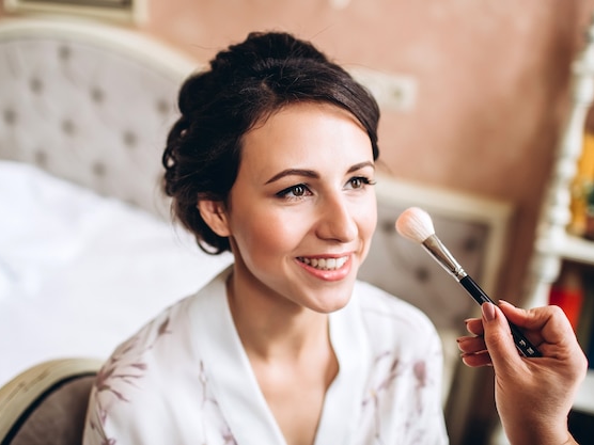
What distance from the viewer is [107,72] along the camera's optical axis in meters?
1.92

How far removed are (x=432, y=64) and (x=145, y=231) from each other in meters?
1.04

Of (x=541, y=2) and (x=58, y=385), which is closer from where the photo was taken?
(x=58, y=385)

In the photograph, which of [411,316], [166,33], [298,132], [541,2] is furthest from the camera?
[166,33]

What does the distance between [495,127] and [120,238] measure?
1198mm

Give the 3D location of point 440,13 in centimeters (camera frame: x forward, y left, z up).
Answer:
(154, -40, 58)

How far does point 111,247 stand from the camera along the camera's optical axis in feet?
5.76

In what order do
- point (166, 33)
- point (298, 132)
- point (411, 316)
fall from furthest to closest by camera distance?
point (166, 33), point (411, 316), point (298, 132)

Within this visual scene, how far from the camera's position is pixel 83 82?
1966 mm

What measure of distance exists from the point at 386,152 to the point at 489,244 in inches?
16.3

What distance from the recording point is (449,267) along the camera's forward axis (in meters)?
0.65

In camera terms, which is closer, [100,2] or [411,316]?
[411,316]

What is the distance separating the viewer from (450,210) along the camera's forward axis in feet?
5.31

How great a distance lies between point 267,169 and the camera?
70cm

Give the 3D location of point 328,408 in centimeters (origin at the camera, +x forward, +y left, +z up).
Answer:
(82, -5, -28)

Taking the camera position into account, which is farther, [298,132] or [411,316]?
[411,316]

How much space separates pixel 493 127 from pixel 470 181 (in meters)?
0.17

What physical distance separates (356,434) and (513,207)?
3.25 feet

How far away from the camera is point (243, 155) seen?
73cm

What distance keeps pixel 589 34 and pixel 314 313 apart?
35.8 inches

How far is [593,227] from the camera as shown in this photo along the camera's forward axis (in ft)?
4.44

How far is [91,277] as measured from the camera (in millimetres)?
1614

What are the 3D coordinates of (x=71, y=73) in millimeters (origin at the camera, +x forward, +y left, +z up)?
(1973, 809, 536)
